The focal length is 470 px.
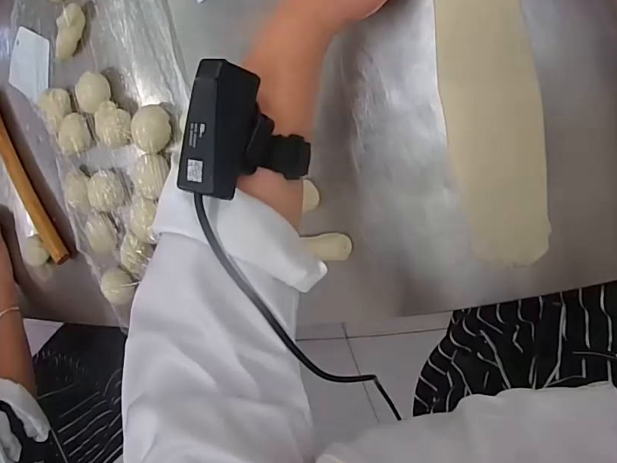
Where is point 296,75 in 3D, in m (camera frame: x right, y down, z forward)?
(-0.010, -0.093, 0.275)

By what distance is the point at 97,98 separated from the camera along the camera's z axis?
0.470 metres

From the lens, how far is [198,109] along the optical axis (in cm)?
23.6

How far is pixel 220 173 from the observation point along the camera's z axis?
0.239m

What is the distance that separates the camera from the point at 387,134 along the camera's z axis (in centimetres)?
38.0

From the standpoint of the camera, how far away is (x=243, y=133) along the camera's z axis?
9.69 inches

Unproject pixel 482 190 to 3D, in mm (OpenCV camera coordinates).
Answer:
(140, -32, 357)

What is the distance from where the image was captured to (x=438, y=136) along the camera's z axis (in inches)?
14.22

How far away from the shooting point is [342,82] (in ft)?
1.261

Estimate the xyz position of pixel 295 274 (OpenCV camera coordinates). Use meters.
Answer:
(-0.009, 0.026, 0.282)

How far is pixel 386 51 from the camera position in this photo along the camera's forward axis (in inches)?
14.18

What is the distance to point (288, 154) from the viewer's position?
0.285 metres
